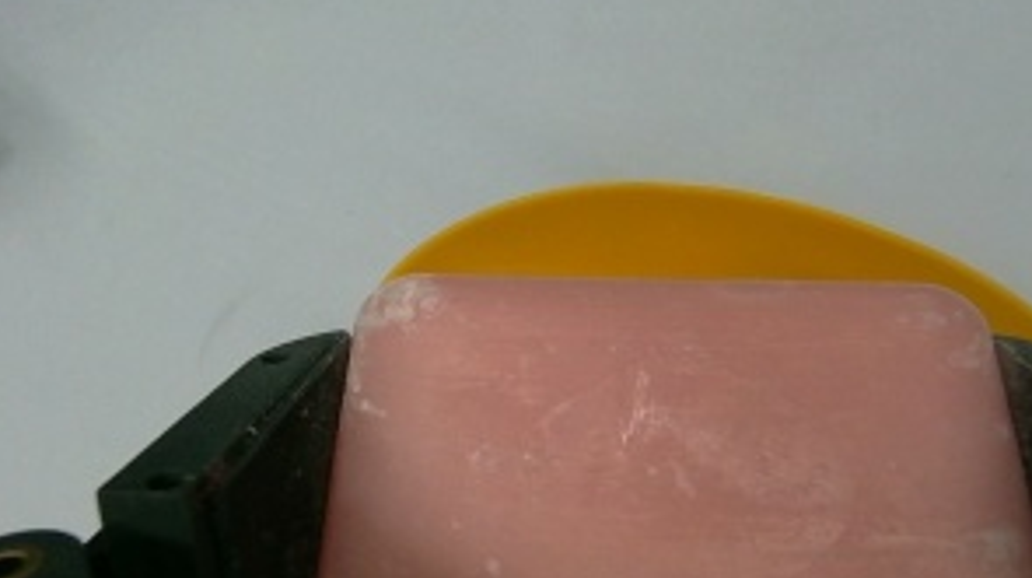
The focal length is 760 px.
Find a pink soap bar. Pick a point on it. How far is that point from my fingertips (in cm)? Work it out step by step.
Where the fingertips would meet: at (660, 390), depth ≈ 11.2 cm
Pink soap bar: at (680, 544), depth ≈ 7.5 cm
Forward = object depth − fingertip depth = 7.5 − 11.2 = -3.7 cm
Right of the fingertips ≈ -0.1 cm
Down from the fingertips ≈ 1.3 cm
Total distance = √(forward² + right² + down²) = √((-3.7)² + (-0.1)² + 1.3²) = 3.9 cm
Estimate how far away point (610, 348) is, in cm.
8.4
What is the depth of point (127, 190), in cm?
24.5
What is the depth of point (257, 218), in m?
0.23
